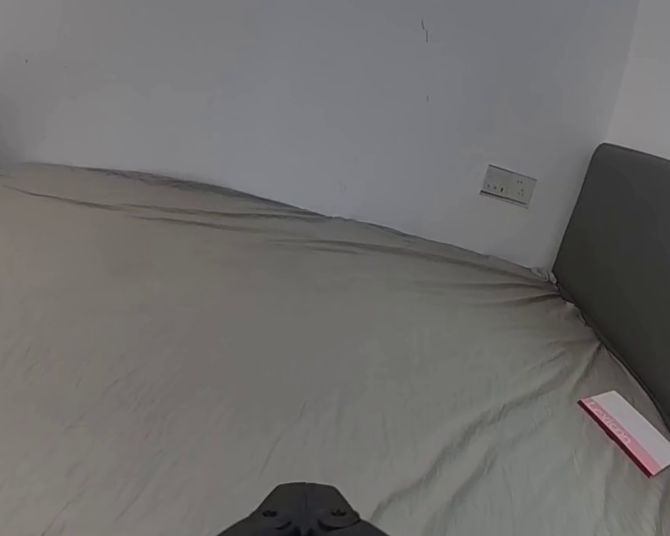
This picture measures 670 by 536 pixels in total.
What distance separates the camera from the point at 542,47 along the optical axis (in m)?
1.178

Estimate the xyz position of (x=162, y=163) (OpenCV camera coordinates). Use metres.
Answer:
(-0.574, -0.361, 1.369)

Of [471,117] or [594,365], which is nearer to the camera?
[594,365]

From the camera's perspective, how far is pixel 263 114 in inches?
51.38

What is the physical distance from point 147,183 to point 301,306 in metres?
0.771

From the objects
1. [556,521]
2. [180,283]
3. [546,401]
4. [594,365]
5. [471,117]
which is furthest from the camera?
[471,117]

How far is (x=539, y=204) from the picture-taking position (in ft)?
4.484

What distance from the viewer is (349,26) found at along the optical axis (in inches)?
47.05

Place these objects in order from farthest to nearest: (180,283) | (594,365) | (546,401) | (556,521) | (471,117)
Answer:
(471,117), (594,365), (180,283), (546,401), (556,521)

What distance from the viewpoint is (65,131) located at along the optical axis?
1.326 meters

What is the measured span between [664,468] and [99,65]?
184.9 cm

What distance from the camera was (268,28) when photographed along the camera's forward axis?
1202 millimetres

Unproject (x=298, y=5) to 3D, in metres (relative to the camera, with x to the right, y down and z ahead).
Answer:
(-0.100, -0.798, 1.174)

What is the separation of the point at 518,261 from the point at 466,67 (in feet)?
2.210

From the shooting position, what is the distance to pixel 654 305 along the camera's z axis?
0.849 metres

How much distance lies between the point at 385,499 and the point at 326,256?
0.694m

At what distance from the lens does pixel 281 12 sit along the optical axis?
1.182m

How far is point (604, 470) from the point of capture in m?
0.558

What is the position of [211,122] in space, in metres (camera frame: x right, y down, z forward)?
(-0.389, -0.472, 1.318)

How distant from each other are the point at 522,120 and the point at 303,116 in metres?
0.694

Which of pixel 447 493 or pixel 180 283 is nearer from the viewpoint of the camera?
pixel 447 493

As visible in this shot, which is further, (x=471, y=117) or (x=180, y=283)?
(x=471, y=117)

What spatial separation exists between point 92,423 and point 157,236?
602 millimetres
